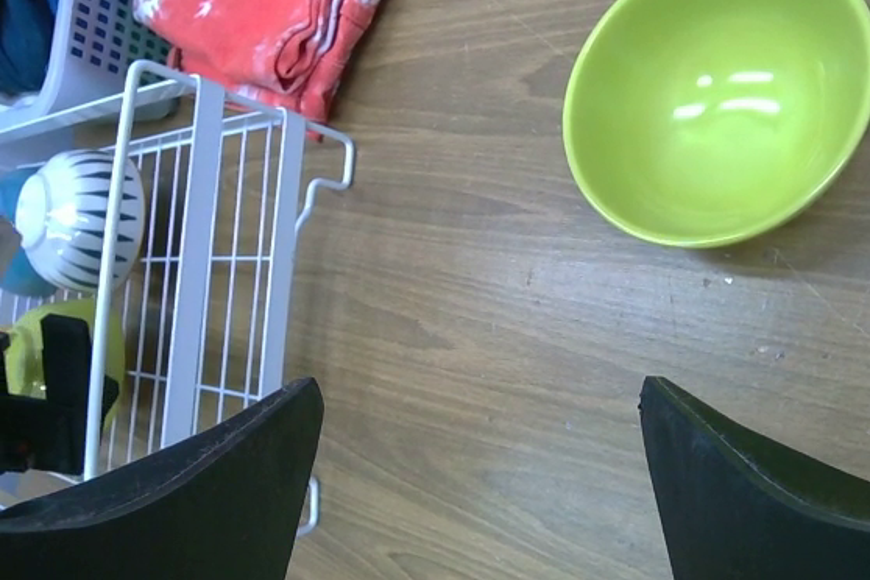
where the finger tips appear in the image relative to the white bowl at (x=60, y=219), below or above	Below
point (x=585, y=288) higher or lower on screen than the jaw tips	Higher
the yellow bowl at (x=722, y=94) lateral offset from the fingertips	Right by 4in
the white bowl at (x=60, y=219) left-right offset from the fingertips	Left by 12in
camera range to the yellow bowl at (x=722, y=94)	9in
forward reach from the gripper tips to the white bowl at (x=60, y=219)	9in
